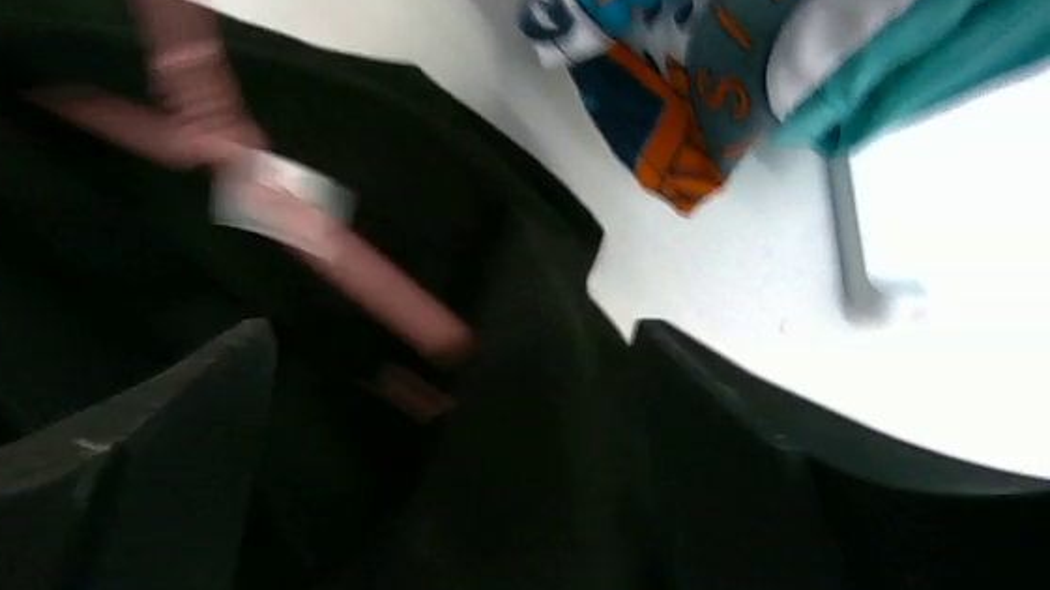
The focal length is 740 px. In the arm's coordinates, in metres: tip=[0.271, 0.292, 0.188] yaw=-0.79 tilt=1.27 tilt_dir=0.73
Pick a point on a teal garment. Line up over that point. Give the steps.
Teal garment: at (977, 29)
Going straight down, the gripper lands at: (394, 452)
Error right in the image ≈ 0.201 m
Error up in the image ≈ 0.133 m
Image right, in the arm's axes = (cos(yaw), sin(yaw)) = (cos(-0.79), sin(-0.79)) = (0.704, -0.710)
Image up, in the arm's axes = (-sin(yaw), cos(yaw)) = (0.710, 0.704)
Move = error right * image right + error up * image up = 0.201 * (0.704, -0.710) + 0.133 * (0.710, 0.704) = (0.236, -0.049) m
Target = tip + move = (0.271, 0.292) + (0.236, -0.049) = (0.507, 0.243) m
Length of the move = sqrt(0.236^2 + (-0.049)^2) = 0.241 m
Lined up before moving (within 0.02 m)? 0.241 >= 0.02, so no
